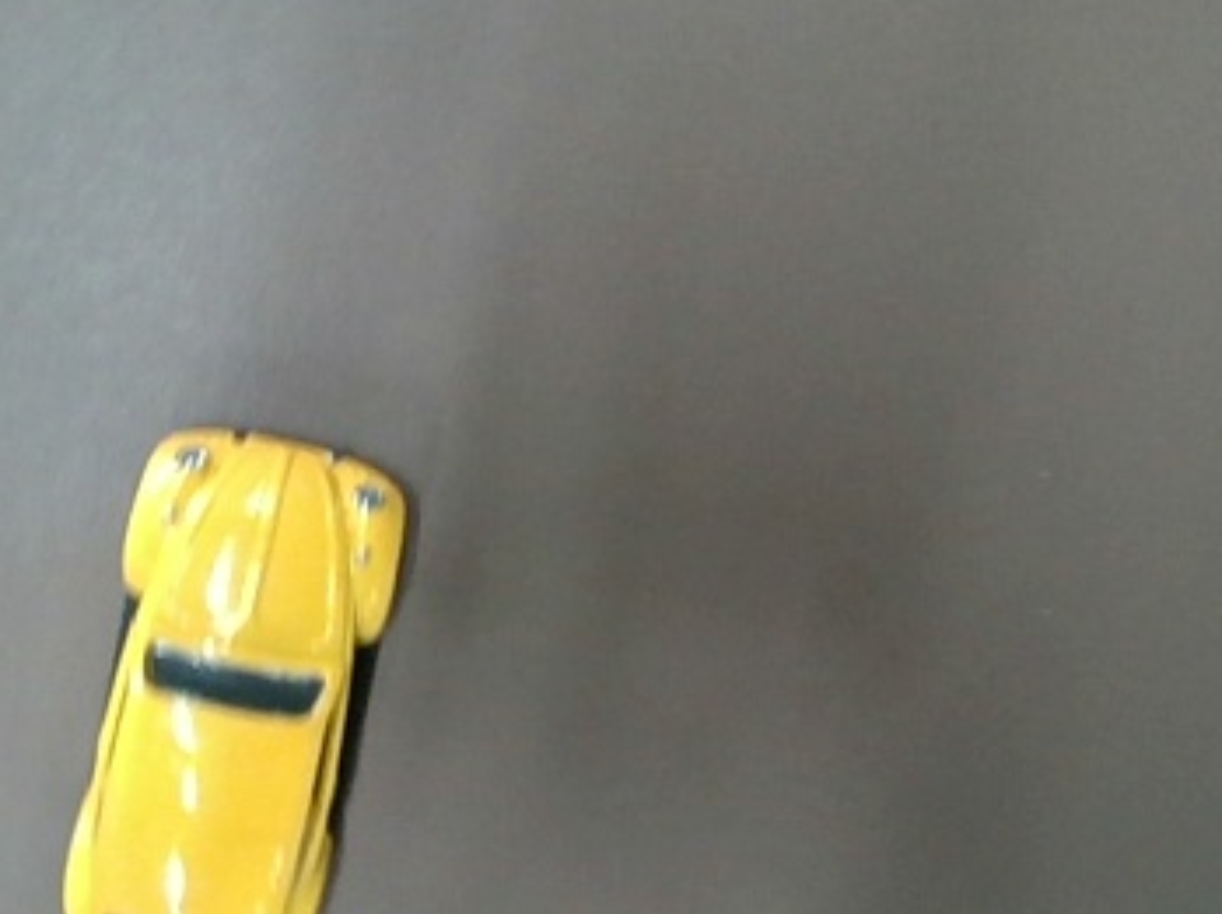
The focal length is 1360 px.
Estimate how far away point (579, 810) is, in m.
0.274
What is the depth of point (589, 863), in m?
0.276
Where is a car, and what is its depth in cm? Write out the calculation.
Location: (229, 723)
Endpoints: (108, 705), (341, 752)
Size in pixels = √((341 - 108)² + (752 - 705)²) = 238 px
Actual size ≈ 4.1 cm
Depth = focal length · actual size / size in pixels = 1360 · 4.1 / 238 = 23.4 cm
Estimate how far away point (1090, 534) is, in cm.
27.4
